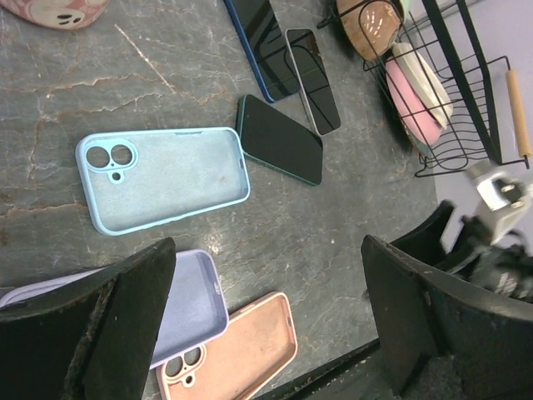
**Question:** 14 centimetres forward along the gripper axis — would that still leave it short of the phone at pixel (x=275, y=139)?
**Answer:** yes

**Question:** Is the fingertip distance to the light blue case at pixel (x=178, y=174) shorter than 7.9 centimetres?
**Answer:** no

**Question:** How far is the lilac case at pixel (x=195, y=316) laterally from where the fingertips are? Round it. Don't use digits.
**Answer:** left six centimetres

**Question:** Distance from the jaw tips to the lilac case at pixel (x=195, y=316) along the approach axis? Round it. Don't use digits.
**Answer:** two centimetres

